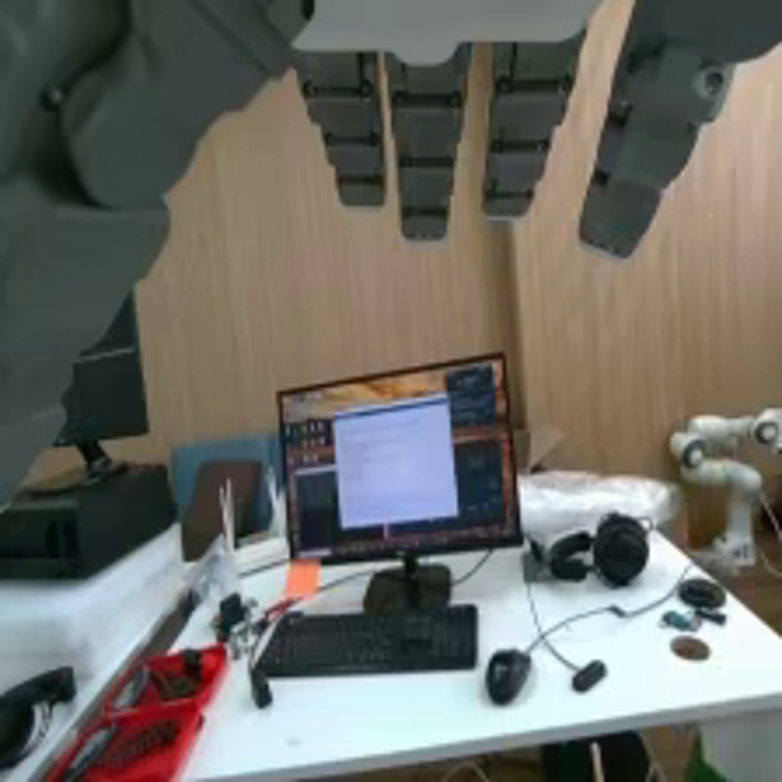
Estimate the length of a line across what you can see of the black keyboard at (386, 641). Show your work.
Physical size ≈ 41.9 cm
Endpoints: (266, 648), (475, 636)
Size in the image = √((475 - 266)² + (648 - 636)²) = 209 px
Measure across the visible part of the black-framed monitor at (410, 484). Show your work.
Physical size ≈ 50.8 cm
Endpoints: (288, 497), (514, 474)
Size in the image = √((514 - 288)² + (497 - 474)²) = 227 px
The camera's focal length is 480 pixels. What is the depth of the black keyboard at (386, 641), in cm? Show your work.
Distance = focal length · physical size / size in the image = 480 · 41.9 / 209 = 96.2 cm
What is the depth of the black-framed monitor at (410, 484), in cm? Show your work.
Distance = focal length · physical size / size in the image = 480 · 50.8 / 227 = 107.4 cm
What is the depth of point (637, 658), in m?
0.797
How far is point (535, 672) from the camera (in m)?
0.809
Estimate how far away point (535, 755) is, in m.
1.653
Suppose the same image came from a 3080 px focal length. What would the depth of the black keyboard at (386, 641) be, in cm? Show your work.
Distance = focal length · physical size / size in the image = 3080 · 41.9 / 209 = 617.5 cm
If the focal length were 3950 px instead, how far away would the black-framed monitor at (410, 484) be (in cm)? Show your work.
Distance = focal length · physical size / size in the image = 3950 · 50.8 / 227 = 884.0 cm
